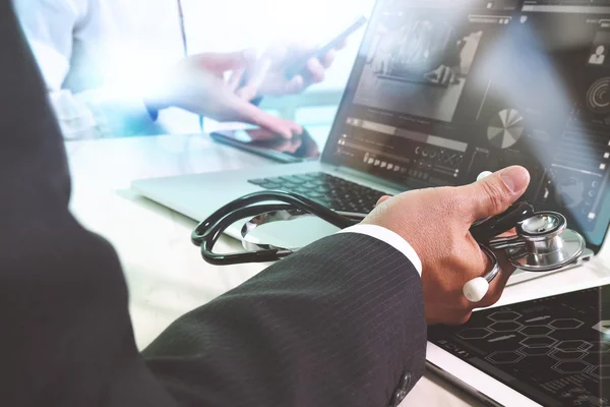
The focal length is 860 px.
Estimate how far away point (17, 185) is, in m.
0.495
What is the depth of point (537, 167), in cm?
92.3
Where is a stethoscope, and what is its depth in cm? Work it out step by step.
Pixel: (521, 246)
Edge pixels: (200, 225), (585, 246)
Apparent span = √((585 − 200)² + (246 − 225)²) = 386 px
Real span ≈ 32.0 cm
Distance from the camera = focal length × real span / apparent span = 860 × 32.0 / 386 = 71.3 cm
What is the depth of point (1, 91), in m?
0.493
